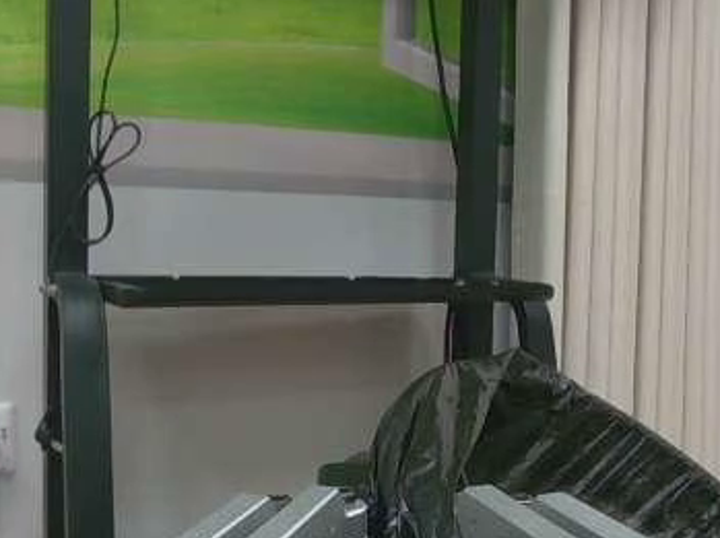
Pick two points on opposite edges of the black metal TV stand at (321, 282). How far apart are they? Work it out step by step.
Physical size ≈ 54.2 cm
Opposite edges: (48, 279), (547, 286)
Apparent size = √((547 - 48)² + (286 - 279)²) = 499 px
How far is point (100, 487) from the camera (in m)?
0.72
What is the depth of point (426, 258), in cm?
118.3
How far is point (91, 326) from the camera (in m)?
0.74
